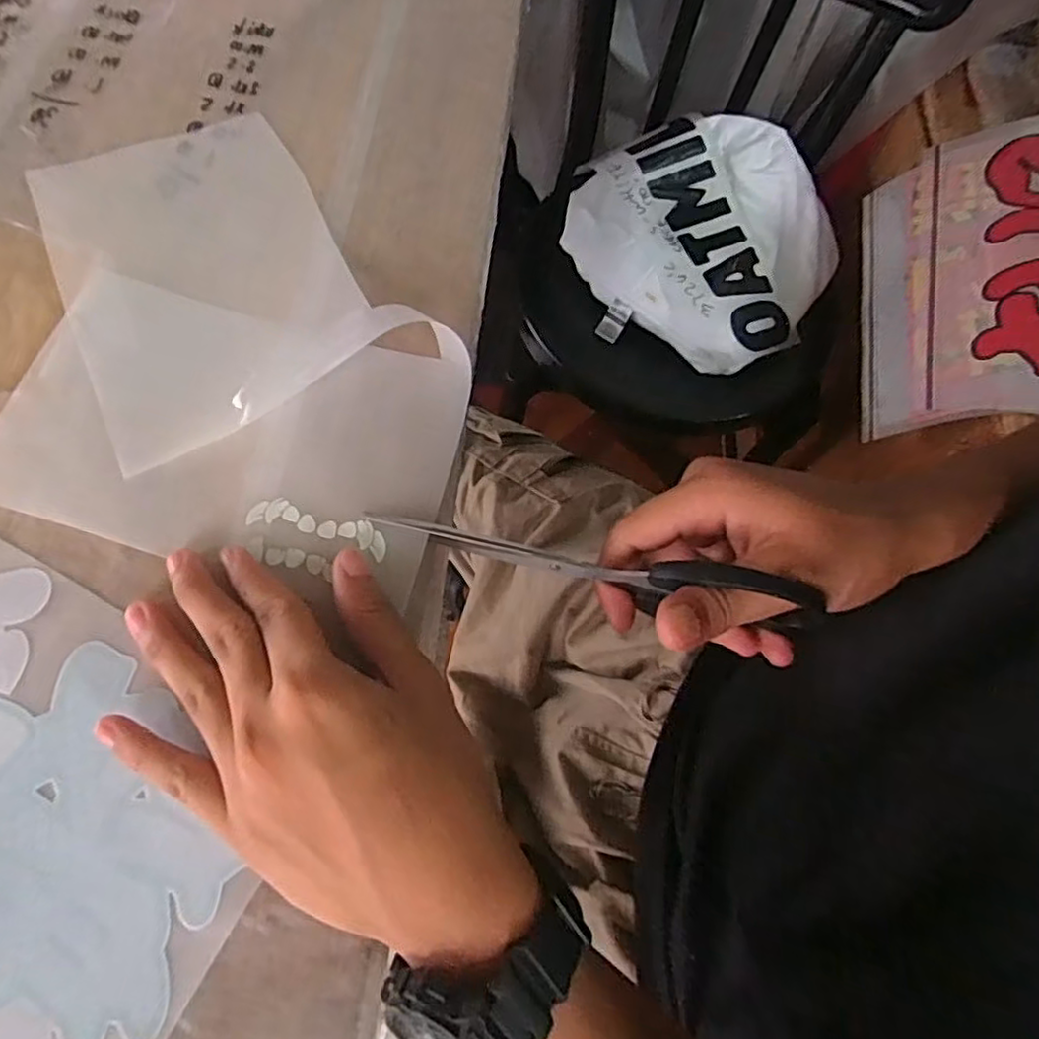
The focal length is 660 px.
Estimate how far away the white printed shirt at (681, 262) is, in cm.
75.8
